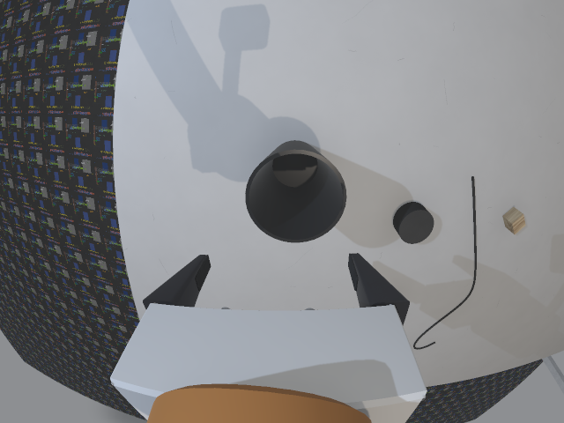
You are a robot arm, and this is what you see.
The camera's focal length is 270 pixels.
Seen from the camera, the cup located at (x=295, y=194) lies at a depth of 0.277 metres.
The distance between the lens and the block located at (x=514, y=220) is 0.277 metres.
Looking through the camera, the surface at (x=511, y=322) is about 0.418 metres away.
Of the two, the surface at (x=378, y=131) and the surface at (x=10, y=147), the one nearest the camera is the surface at (x=378, y=131).
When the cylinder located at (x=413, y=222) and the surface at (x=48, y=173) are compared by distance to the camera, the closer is the cylinder located at (x=413, y=222).
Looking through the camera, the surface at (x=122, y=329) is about 1.811 metres away.
